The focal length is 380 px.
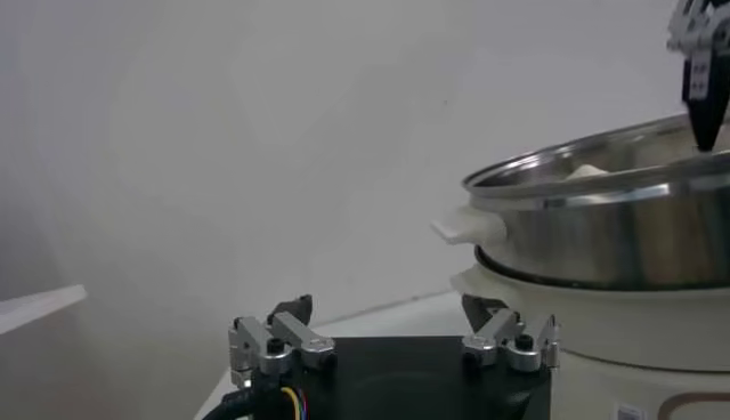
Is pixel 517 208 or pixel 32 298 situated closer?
pixel 517 208

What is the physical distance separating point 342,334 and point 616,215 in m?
0.497

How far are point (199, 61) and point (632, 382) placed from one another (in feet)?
2.274

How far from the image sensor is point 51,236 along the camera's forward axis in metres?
0.674

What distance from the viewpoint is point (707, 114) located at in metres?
0.227

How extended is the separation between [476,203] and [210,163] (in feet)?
1.644

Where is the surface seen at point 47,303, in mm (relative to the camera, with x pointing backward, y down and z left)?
(-450, 108, 390)

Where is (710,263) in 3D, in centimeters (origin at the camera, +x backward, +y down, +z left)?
(-20.1, 2.7, -18.6)

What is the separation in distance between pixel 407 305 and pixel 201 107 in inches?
19.54

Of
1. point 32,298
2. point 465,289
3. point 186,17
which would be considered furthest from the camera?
point 186,17

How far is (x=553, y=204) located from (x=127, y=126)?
2.233 feet

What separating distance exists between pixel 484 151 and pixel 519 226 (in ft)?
1.329

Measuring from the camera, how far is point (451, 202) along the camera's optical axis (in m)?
0.659

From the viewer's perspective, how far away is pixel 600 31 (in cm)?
60.9

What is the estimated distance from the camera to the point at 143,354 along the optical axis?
71.3 cm

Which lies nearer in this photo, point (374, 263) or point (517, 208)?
point (517, 208)

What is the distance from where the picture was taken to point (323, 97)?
62.8cm

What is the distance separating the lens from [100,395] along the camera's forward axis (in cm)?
72.8

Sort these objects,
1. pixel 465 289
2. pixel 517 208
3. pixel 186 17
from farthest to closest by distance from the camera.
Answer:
pixel 186 17, pixel 465 289, pixel 517 208

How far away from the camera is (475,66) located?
61.9cm

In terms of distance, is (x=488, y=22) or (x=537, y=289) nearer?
(x=537, y=289)

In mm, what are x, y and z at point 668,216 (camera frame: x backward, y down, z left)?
(-204, 1, -166)

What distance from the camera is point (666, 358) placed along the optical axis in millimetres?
230
